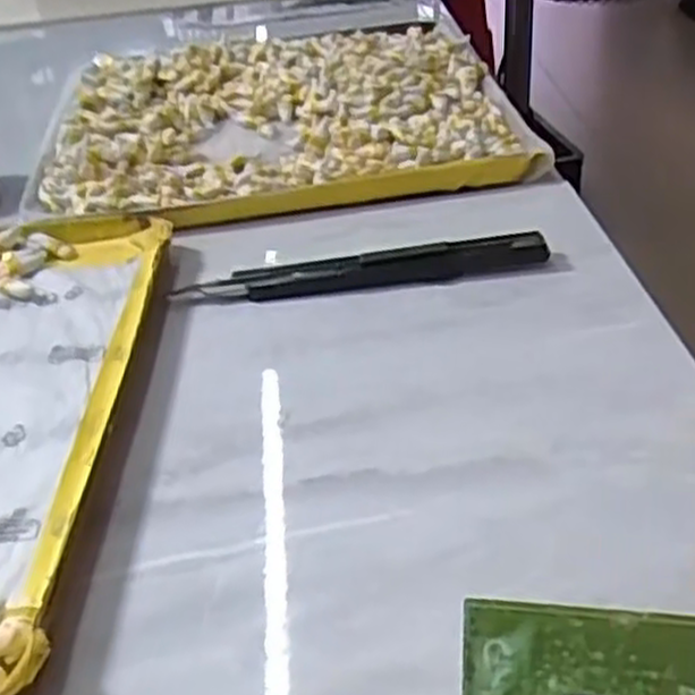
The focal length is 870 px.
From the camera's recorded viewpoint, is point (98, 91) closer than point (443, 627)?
No

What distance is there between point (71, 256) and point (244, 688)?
231 millimetres

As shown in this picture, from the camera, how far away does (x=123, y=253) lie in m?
0.377

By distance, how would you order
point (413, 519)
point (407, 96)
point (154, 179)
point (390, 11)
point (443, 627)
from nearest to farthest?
point (443, 627)
point (413, 519)
point (154, 179)
point (407, 96)
point (390, 11)

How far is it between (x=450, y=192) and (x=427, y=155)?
0.021 meters

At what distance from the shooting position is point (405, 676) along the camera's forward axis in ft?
0.651

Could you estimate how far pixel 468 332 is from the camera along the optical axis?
0.309m

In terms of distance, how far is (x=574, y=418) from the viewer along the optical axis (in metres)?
0.266

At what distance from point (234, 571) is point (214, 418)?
0.215 feet

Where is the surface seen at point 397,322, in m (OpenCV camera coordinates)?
(0.018, -0.009, 0.318)

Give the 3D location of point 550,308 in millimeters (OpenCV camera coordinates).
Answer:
(74, -14, 316)

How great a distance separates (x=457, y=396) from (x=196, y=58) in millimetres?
336

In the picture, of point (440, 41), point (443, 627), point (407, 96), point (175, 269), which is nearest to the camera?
point (443, 627)

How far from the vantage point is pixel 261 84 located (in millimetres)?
508

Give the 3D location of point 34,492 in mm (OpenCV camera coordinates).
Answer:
(-91, 42, 255)

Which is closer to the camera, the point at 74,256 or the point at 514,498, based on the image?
the point at 514,498

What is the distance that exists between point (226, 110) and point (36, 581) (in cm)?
33.5

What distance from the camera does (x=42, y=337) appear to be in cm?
32.3

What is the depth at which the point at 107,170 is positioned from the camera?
42.7cm

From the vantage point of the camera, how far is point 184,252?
1.243 ft

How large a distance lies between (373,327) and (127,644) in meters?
0.146

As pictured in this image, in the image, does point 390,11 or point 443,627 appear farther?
point 390,11

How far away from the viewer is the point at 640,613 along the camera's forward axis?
0.656ft
